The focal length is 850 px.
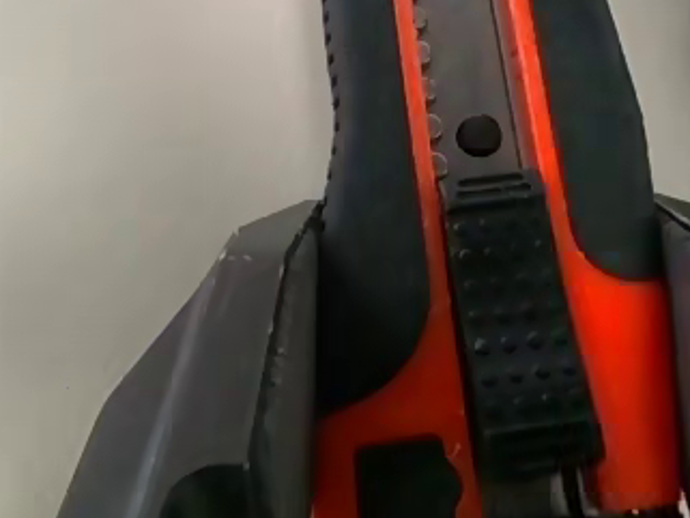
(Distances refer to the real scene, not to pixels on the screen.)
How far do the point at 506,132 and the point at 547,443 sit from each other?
0.034 metres

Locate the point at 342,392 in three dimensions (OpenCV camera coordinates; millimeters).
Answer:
(0, 13, 86)

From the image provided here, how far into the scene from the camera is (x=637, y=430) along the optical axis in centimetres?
8.2

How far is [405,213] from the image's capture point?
90mm

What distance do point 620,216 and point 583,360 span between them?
16 mm

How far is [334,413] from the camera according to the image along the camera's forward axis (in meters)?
0.086

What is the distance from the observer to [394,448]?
84 millimetres

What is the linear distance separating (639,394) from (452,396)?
1.8 cm

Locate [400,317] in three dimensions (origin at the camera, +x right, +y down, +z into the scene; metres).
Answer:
(0.006, 0.006, 0.086)

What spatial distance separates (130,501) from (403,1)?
0.214 ft

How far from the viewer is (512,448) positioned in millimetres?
80

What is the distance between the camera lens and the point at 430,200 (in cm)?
9.1

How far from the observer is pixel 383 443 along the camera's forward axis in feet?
0.276

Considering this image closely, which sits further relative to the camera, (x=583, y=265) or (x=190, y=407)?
(x=583, y=265)

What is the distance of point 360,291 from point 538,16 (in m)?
0.039

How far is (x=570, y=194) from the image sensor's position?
0.089m

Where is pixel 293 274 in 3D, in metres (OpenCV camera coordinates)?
(-0.005, 0.001, 0.081)

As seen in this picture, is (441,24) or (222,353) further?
(441,24)

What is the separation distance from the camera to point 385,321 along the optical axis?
8.6 cm

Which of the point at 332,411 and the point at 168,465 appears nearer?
the point at 168,465
